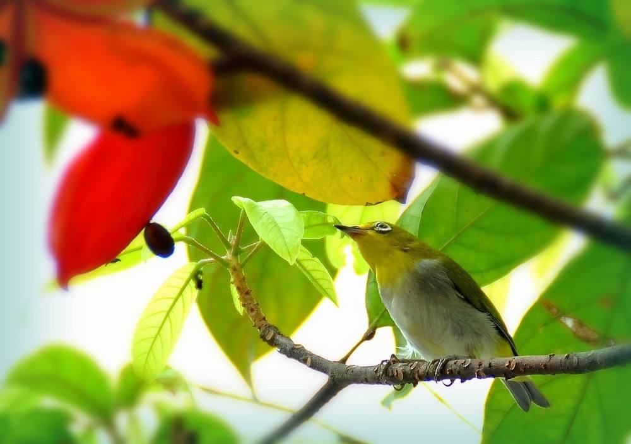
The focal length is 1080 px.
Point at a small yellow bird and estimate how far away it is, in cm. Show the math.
Position in the image: (437, 303)
Edge pixels: (335, 225), (549, 405)
Span in the image = √((549 - 335)² + (405 - 225)²) = 280 px
Actual span ≈ 10.5 cm
Depth = focal length × actual span / span in the image = 1080 × 10.5 / 280 = 40.5 cm
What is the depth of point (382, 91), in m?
0.182
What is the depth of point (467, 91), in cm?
19.7
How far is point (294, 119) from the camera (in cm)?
20.0
